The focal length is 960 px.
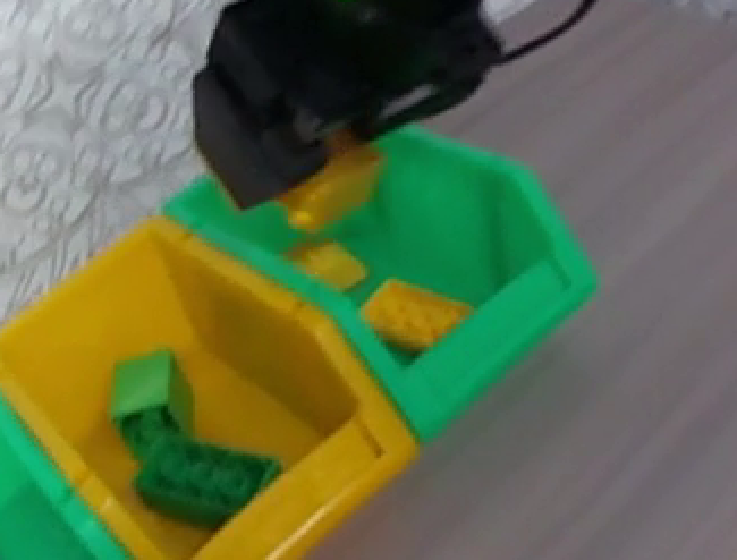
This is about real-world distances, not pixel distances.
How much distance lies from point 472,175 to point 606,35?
0.964ft

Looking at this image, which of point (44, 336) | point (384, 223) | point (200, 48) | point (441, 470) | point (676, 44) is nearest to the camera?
point (441, 470)

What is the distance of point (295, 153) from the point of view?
1.139ft

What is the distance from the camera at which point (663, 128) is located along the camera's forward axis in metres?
0.573

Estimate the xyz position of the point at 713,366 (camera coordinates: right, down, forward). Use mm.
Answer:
(159, 40, 420)

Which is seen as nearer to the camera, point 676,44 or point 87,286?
point 87,286

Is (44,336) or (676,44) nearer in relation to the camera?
(44,336)

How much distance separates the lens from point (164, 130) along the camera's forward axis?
1.977ft

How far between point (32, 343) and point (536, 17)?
1.566ft

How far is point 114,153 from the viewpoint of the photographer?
584mm

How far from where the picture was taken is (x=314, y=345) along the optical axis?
385mm

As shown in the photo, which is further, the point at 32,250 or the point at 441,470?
the point at 32,250

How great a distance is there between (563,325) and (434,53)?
0.186 meters

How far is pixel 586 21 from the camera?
705mm

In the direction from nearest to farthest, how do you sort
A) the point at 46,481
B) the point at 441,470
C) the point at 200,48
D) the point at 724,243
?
the point at 46,481 → the point at 441,470 → the point at 724,243 → the point at 200,48

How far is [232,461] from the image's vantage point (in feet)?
1.349

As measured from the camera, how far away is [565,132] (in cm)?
59.2

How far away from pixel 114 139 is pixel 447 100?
287mm

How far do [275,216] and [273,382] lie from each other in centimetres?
10.4

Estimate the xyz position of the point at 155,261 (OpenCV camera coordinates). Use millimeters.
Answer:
(-108, -10, 471)

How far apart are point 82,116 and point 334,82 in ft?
0.923

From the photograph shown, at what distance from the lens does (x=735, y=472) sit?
1.223ft

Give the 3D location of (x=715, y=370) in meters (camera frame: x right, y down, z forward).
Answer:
(0.160, 0.042, 0.418)
